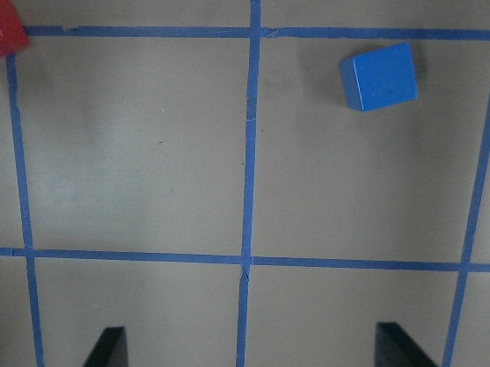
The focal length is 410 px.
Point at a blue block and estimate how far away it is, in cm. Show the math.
Location: (379, 79)
Endpoints: (344, 86), (413, 70)
Size in pixels = sqrt((413 - 344)**2 + (86 - 70)**2) = 71 px
Real size ~ 6.1 cm
Distance from the camera = focal length * real size / size in pixels = 410 * 6.1 / 71 = 35.2 cm
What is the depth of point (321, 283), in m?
0.46
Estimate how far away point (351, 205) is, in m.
0.43
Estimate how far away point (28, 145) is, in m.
0.44
